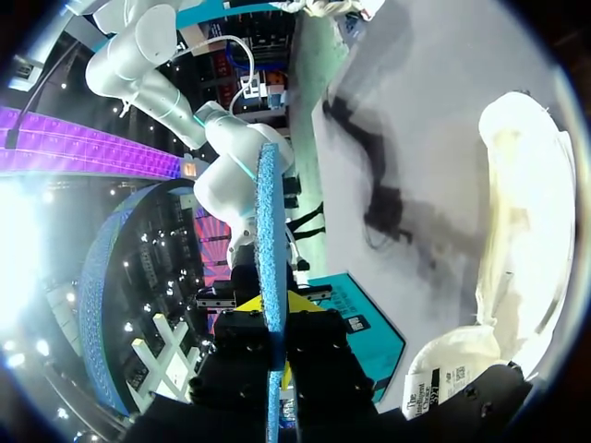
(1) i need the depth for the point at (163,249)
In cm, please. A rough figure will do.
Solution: 509 centimetres.
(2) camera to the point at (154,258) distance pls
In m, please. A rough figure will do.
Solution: 4.62 metres.
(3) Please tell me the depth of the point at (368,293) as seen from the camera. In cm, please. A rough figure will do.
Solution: 47 centimetres.
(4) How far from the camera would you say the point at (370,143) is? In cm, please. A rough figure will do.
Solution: 36 centimetres.
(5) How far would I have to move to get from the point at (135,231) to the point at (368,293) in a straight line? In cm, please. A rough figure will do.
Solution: 545 centimetres.
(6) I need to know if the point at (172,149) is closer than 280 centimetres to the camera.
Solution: Nope.
